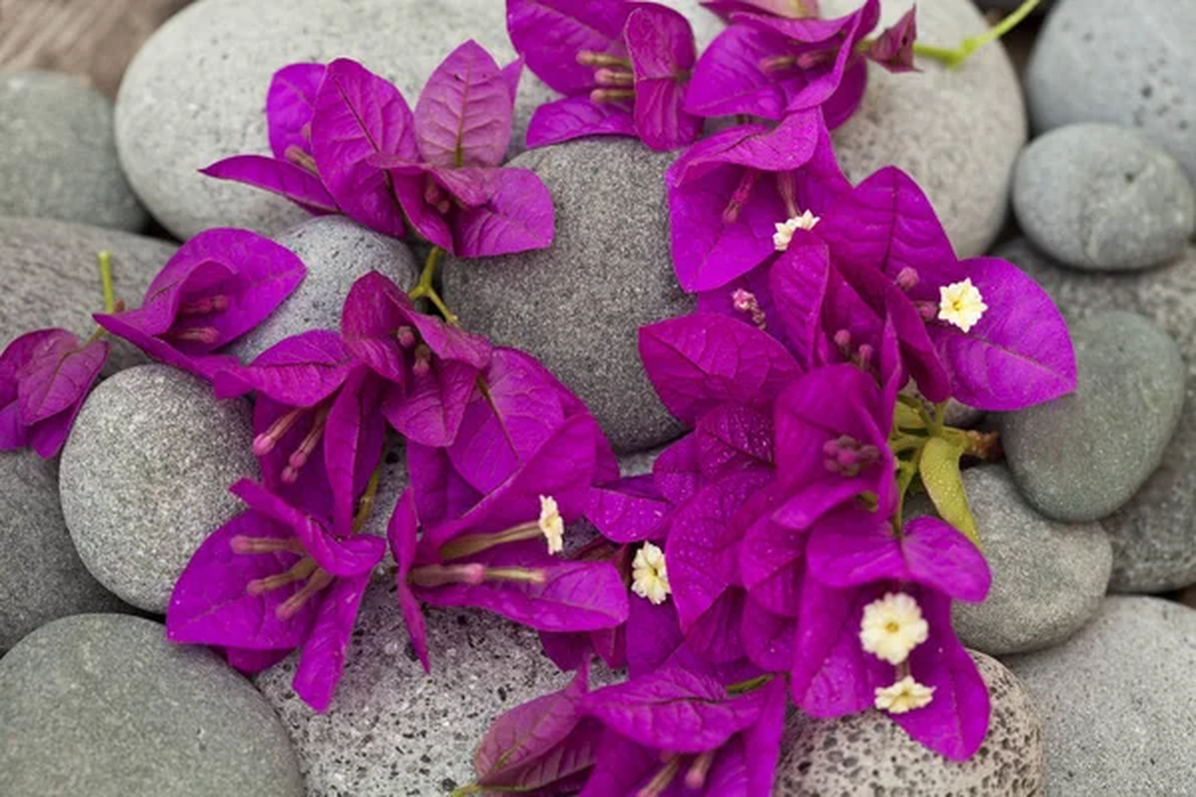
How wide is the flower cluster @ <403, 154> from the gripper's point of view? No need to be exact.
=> about 0.05 m
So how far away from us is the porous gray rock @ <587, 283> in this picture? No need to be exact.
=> about 0.53 m
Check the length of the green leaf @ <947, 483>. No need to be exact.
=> about 0.03 m
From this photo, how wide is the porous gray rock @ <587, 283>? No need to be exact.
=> about 0.06 m
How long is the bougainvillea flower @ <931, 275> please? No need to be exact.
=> about 0.07 m
